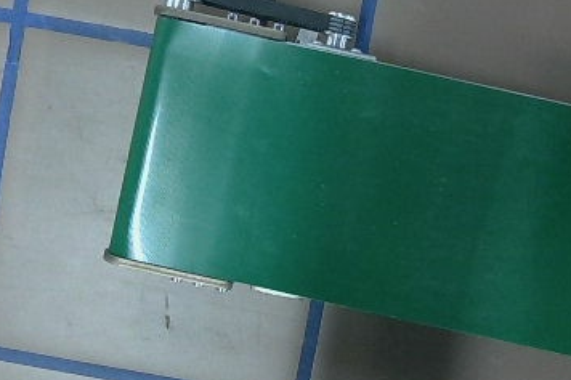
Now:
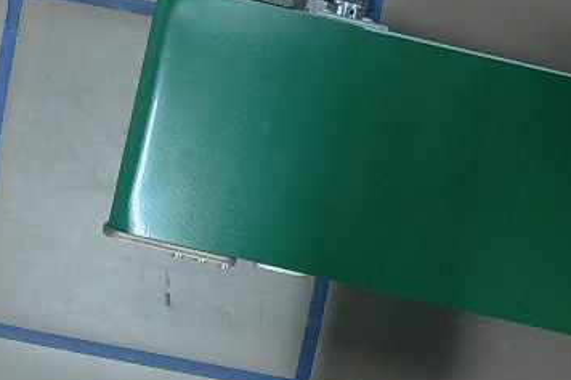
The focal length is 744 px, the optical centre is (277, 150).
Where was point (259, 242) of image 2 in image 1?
[254, 266]
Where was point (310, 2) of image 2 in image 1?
[301, 34]
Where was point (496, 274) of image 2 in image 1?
[484, 294]
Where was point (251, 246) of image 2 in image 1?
[247, 269]
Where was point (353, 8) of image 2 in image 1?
[342, 39]
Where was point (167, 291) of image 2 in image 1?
[167, 313]
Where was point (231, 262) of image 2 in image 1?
[228, 285]
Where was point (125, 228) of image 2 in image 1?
[125, 254]
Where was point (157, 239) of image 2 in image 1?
[157, 264]
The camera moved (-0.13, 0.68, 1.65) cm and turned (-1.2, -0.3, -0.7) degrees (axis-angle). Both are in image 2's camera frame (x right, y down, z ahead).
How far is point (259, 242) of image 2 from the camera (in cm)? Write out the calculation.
Same point in image 1: (254, 266)
Lens distortion: small
Without the rotation = (254, 266) rotated by (1.2, 0.3, 0.7) degrees = (257, 250)
Shift in y = 250 - 242 = 8 px, too small to triangulate
Depth by eye: about 43.5 cm
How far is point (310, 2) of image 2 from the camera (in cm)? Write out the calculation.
Same point in image 1: (301, 34)
Lens distortion: small
Without the rotation = (301, 34) rotated by (1.2, 0.3, 0.7) degrees = (307, 18)
Shift in y = 18 - 2 = 16 px
Pixels from centre = 18 - 150 = -132 px
Depth = (focal length * move down - pixels from centre * move ahead) / shift = (744 * 0.68 - (-132) * 1.65) / 16 = (505.92 - (-217.8)) / 16 = 723.72 / 16 = 45.2 cm
